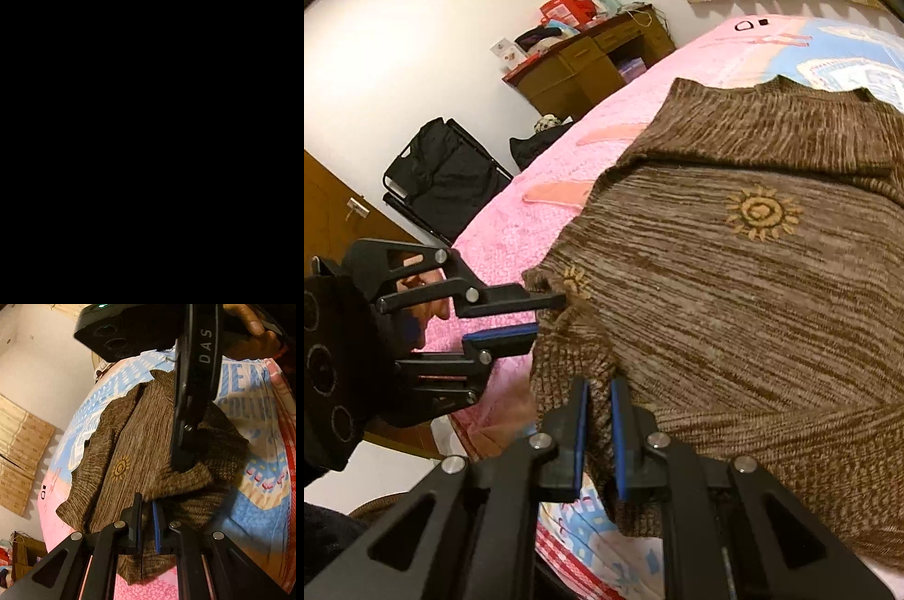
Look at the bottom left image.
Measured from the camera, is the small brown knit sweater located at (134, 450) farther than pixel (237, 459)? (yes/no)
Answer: Yes
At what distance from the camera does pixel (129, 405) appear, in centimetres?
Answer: 33.9 centimetres
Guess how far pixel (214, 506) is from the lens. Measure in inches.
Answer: 4.0 inches
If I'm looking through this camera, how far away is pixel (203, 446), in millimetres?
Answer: 108 millimetres
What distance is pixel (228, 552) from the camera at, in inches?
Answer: 1.8 inches
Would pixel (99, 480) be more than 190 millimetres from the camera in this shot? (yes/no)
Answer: Yes
